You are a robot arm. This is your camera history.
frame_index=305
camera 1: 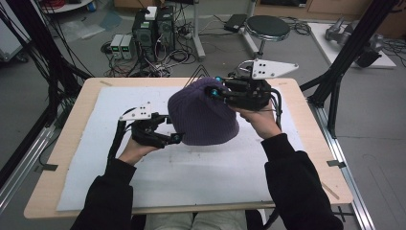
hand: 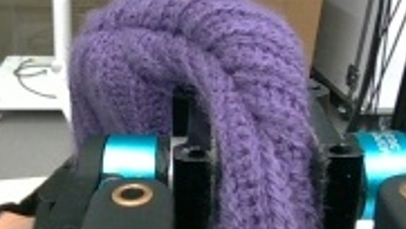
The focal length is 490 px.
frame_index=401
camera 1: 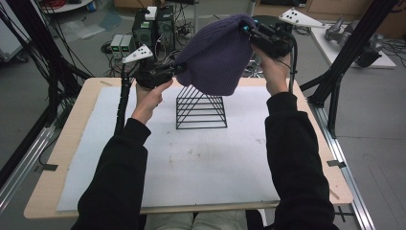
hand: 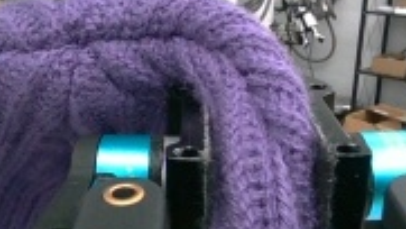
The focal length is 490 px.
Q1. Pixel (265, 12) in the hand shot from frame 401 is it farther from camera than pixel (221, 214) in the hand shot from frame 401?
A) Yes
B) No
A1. A

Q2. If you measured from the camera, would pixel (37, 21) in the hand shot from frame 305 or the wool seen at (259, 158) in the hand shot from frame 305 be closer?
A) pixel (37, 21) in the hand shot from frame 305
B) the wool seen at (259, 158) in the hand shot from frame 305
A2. B

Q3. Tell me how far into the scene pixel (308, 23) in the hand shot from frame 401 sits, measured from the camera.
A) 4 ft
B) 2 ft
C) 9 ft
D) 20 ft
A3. C

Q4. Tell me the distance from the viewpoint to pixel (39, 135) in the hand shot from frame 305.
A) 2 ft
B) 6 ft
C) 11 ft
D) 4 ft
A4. B

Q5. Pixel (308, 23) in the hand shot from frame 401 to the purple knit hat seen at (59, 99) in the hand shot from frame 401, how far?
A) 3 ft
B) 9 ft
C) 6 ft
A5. B

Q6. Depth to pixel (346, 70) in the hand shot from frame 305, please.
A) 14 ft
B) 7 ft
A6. B

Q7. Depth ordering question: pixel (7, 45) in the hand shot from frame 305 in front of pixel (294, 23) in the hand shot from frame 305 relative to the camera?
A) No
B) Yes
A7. A

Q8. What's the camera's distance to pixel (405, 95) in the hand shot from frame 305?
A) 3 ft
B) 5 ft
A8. B

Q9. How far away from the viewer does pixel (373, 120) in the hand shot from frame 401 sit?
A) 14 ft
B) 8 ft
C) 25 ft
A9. B

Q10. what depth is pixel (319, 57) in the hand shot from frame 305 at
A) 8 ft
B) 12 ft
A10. A

